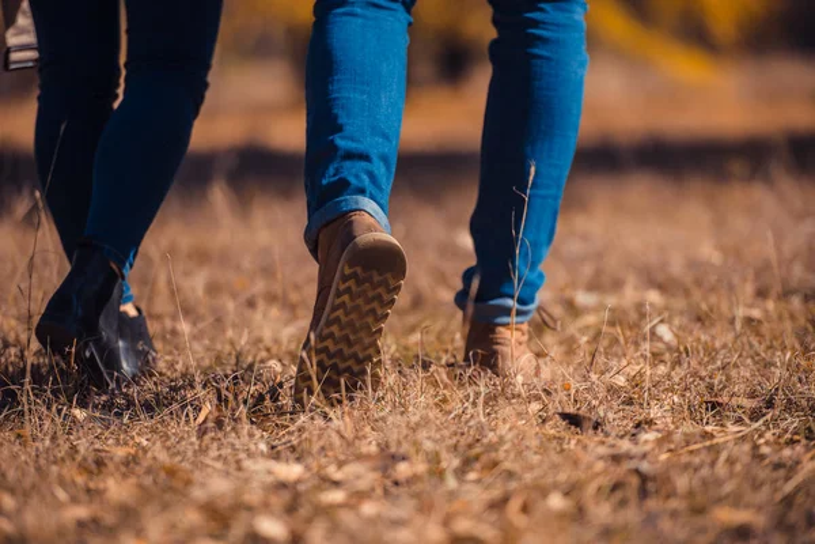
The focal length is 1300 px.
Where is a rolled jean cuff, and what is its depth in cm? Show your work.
Location: (340, 211)
Endpoints: (306, 229), (378, 204)
Apparent size = sqrt((378 - 306)^2 + (229 - 204)^2) = 76 px
Real size: about 10.8 cm
Distance = focal length * real size / apparent size = 1300 * 10.8 / 76 = 184.7 cm
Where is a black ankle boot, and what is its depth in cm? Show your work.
Location: (88, 318)
Endpoints: (80, 245), (99, 385)
Apparent size = sqrt((99 - 80)^2 + (385 - 245)^2) = 141 px
Real size: about 21.8 cm
Distance = focal length * real size / apparent size = 1300 * 21.8 / 141 = 201.0 cm
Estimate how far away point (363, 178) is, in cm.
188.2
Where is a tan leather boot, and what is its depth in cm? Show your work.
Location: (349, 308)
Endpoints: (328, 399), (370, 216)
Apparent size = sqrt((370 - 328)^2 + (399 - 216)^2) = 188 px
Real size: about 26.0 cm
Distance = focal length * real size / apparent size = 1300 * 26.0 / 188 = 179.8 cm
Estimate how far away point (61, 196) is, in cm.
224.1
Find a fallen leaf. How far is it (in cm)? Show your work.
Location: (736, 517)
Endpoints: (711, 513), (762, 520)
Apparent size = sqrt((762 - 711)^2 + (520 - 513)^2) = 51 px
Real size: about 6.2 cm
Distance = focal length * real size / apparent size = 1300 * 6.2 / 51 = 158.0 cm
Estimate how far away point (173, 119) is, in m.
2.100
